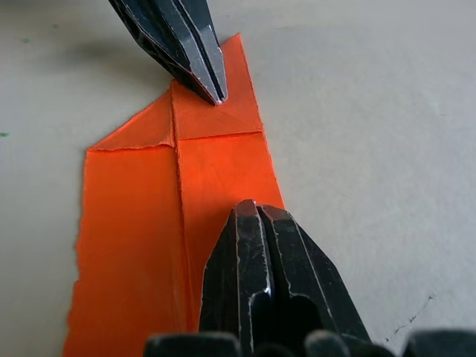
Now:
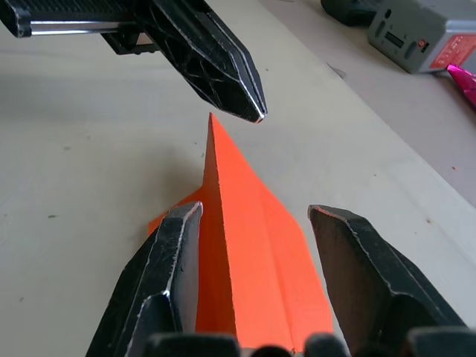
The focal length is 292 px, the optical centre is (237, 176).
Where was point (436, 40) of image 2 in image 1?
out of view
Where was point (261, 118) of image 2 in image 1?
moved
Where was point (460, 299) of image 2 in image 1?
out of view
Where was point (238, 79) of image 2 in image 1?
moved
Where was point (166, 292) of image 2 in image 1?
on the gripper
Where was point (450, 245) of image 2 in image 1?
out of view
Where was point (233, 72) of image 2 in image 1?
moved
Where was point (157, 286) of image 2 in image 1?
on the gripper
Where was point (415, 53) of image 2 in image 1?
out of view
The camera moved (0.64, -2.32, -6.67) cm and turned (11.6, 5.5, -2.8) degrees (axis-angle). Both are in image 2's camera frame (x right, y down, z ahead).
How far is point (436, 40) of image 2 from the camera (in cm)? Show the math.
Match in image 1: out of view, so can't triangulate
Depth ≈ 35.5 cm
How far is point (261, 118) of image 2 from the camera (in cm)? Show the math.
Match in image 1: it moved, so can't triangulate
Depth ≈ 12.8 cm
